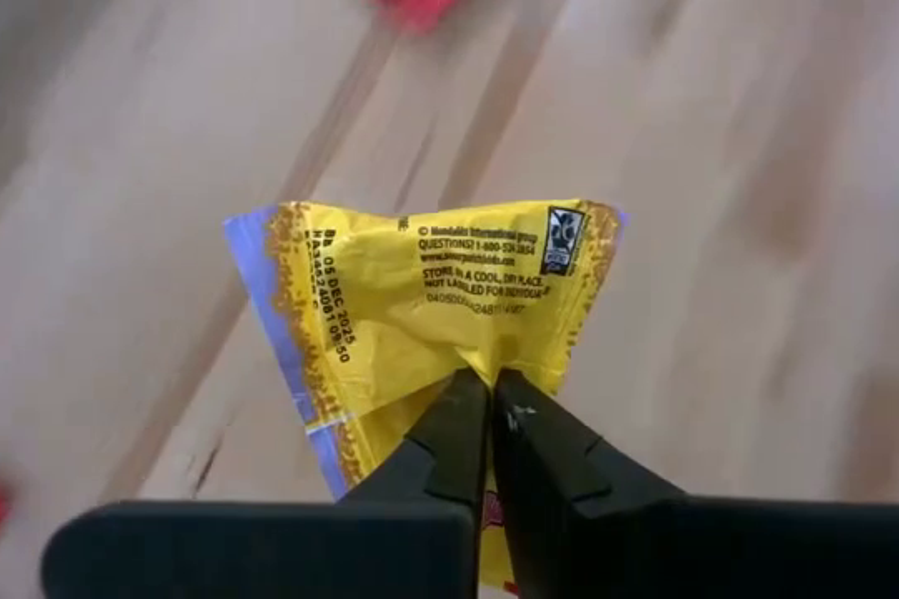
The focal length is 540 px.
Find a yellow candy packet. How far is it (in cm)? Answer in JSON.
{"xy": [407, 298], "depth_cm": 9.9}
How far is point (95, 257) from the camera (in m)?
0.139
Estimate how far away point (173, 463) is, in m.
0.140
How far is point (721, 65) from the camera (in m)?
0.214
